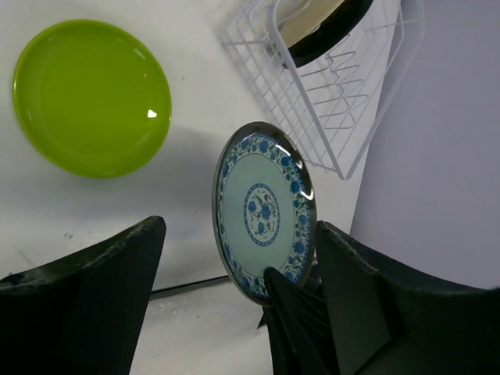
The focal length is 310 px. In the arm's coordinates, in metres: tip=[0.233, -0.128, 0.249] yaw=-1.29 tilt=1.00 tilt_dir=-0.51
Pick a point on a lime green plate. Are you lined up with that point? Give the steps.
Lime green plate: at (92, 103)
Spot straight below the gripper: (73, 167)
Offset right in the image: about 0.025 m
Offset up in the image: about 0.061 m
Image right, in the arm's axes = (cos(yaw), sin(yaw)) = (cos(-1.29), sin(-1.29)) = (0.277, -0.961)
Image up, in the arm's axes = (-sin(yaw), cos(yaw)) = (0.961, 0.277)
Move = offset right * image right + offset up * image up = 0.025 * (0.277, -0.961) + 0.061 * (0.961, 0.277) = (0.066, -0.007) m
New position = tip + move = (0.233, -0.128) + (0.066, -0.007) = (0.299, -0.135) m
Length of the move = sqrt(0.066^2 + (-0.007)^2) = 0.066 m
Lined up (within 0.02 m)? 0.066 >= 0.02, so no
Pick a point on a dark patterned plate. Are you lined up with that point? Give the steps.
Dark patterned plate: at (262, 194)
Spot straight below the gripper: (73, 167)
Offset right in the image: about 0.098 m
Offset up in the image: about -0.017 m
Image right, in the arm's axes = (cos(yaw), sin(yaw)) = (cos(-1.29), sin(-1.29)) = (0.277, -0.961)
Image up, in the arm's axes = (-sin(yaw), cos(yaw)) = (0.961, 0.277)
Move = offset right * image right + offset up * image up = 0.098 * (0.277, -0.961) + (-0.017) * (0.961, 0.277) = (0.011, -0.099) m
New position = tip + move = (0.233, -0.128) + (0.011, -0.099) = (0.244, -0.227) m
Length of the move = sqrt(0.011^2 + (-0.099)^2) = 0.100 m
Lined up (within 0.02 m)? 0.100 >= 0.02, so no
